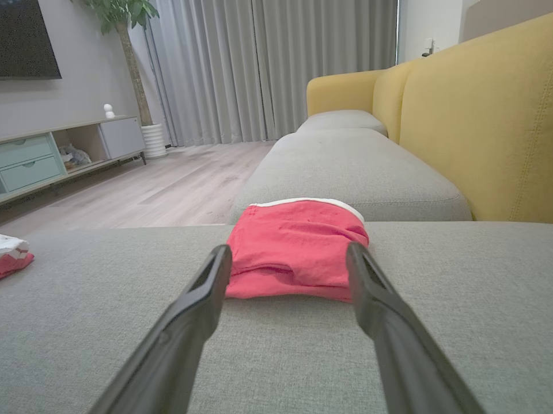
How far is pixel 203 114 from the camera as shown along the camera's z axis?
3.85 meters

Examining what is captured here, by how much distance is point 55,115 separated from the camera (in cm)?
246.8

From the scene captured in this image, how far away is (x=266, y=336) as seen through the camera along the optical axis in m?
0.23

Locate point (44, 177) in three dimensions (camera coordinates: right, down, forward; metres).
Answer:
(-1.615, -0.202, 2.009)

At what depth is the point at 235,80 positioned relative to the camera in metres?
3.64

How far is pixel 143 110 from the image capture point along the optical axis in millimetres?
3244

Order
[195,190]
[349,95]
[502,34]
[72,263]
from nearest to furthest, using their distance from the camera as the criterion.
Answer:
[72,263] → [502,34] → [195,190] → [349,95]

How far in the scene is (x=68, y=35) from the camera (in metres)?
2.60

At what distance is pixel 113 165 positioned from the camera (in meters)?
3.16

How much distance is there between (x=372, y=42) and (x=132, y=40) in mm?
2739

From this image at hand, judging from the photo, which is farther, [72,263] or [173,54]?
[173,54]

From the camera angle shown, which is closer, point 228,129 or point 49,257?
point 49,257

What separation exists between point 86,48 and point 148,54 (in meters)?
1.02

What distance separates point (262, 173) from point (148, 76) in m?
3.63

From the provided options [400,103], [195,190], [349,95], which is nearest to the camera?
[400,103]

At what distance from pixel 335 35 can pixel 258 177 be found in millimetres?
3133

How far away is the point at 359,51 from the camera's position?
3284 mm

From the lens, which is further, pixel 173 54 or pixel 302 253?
pixel 173 54

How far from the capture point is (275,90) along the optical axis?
11.795 feet

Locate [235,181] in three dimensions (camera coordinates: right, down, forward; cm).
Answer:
(-30.0, -18.4, 211.4)

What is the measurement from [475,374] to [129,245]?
44.5 centimetres

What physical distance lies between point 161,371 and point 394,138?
176.2 centimetres

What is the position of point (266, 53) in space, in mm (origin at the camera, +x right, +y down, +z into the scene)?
(-115, -1799, 3470)
